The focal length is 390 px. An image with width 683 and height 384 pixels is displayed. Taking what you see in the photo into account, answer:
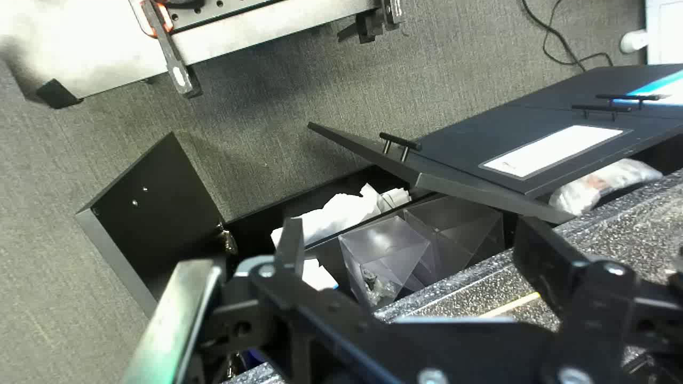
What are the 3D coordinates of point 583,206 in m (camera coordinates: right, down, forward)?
(0.497, 0.027, 0.807)

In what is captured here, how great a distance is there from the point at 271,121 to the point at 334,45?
32.2cm

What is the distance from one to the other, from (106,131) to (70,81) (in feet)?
2.62

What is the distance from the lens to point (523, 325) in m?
0.10

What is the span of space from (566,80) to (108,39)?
60.82 inches

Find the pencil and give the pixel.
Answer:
[514,305]

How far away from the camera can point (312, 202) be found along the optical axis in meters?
1.29

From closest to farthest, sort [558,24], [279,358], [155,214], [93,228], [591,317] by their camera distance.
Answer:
[591,317] → [279,358] → [93,228] → [155,214] → [558,24]

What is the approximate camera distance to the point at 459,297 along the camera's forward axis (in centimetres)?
53.8

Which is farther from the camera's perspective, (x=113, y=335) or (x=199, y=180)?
(x=113, y=335)

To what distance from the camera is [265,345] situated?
112 mm

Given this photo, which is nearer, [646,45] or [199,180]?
[199,180]

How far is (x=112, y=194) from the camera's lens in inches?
20.03

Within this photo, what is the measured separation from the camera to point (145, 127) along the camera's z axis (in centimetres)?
116.7

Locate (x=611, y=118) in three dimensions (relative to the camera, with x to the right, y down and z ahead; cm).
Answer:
(67.8, -18.8, 98.7)

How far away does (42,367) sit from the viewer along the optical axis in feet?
4.12

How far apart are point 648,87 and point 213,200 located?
4.356ft

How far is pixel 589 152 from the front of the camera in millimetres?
855
